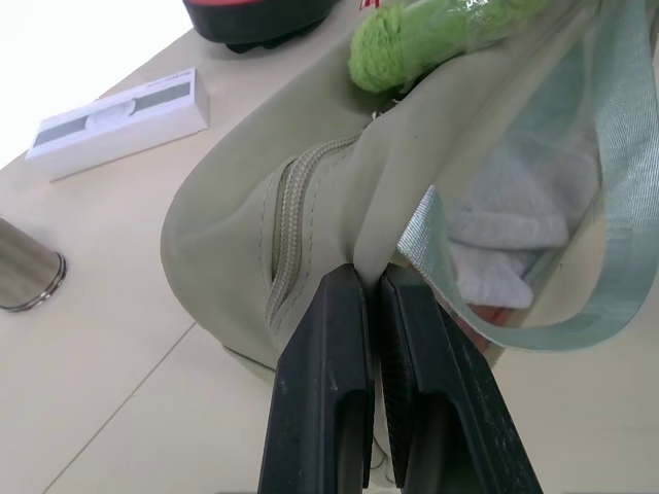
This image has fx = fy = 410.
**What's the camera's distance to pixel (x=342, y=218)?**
0.100 metres

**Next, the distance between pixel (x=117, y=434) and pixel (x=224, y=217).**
0.203 metres

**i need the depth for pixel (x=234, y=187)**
0.133 metres

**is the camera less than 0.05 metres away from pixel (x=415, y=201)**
no

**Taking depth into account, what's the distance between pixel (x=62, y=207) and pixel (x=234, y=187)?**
0.369 metres

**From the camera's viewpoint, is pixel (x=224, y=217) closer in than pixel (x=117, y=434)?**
yes

